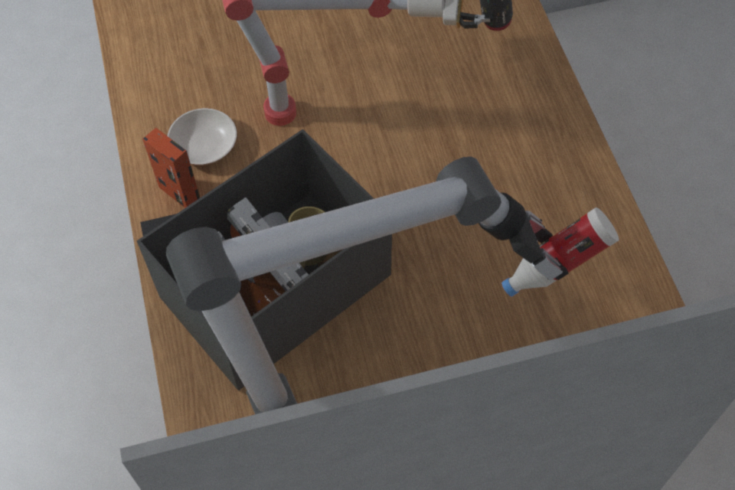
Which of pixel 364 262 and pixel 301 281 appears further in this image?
pixel 364 262

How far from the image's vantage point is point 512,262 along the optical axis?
201.6cm

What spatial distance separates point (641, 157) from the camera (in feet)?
9.646

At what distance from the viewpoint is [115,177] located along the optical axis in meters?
2.924

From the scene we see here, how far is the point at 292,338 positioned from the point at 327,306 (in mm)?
89

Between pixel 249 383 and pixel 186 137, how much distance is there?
2.667 ft

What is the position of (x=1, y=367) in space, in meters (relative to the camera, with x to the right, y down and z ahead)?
(-0.957, 0.321, 2.623)

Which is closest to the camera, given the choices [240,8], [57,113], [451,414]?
[451,414]

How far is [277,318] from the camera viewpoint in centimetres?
177.8

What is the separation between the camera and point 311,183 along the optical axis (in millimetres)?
2044

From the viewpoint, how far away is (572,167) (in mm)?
2131

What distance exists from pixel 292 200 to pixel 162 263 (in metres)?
0.317

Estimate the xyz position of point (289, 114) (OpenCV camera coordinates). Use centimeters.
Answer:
(-17.0, -28.2, 217.0)

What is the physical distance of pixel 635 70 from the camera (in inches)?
122.24

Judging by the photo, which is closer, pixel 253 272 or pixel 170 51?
pixel 253 272

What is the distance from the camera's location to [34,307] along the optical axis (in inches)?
106.76

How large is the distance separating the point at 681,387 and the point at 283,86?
99.6 cm
